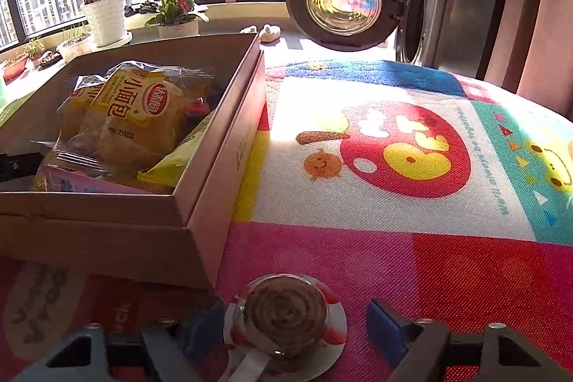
I'm about to grab the round chocolate-swirl lollipop near (285, 310). How wide is it? Answer: 33 millimeters
i need the depth for the round chocolate-swirl lollipop near (285, 310) Answer: 129 millimeters
Report the depth value at the box near (169, 239). Answer: 139 millimeters
